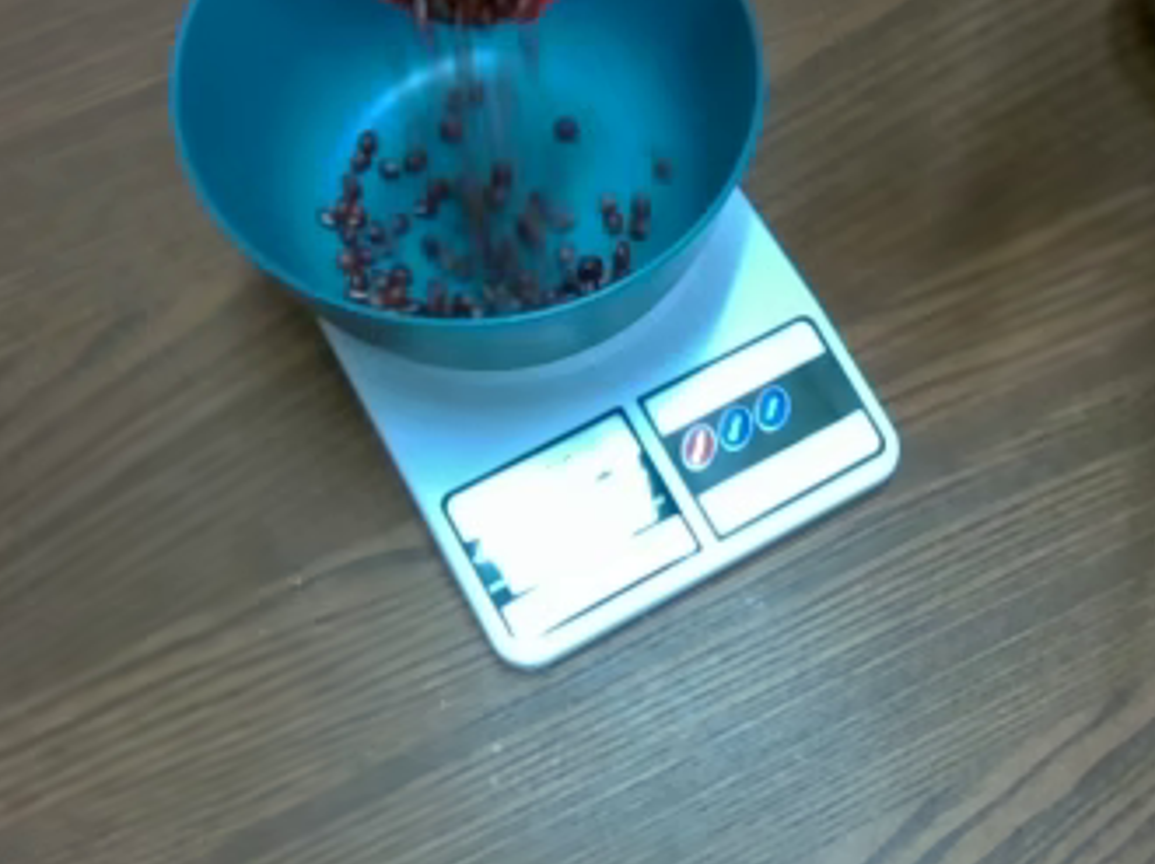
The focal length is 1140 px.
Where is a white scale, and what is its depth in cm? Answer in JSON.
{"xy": [610, 470], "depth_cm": 37.4}
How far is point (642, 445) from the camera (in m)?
0.377
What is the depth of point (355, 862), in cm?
35.2
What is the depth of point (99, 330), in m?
0.403
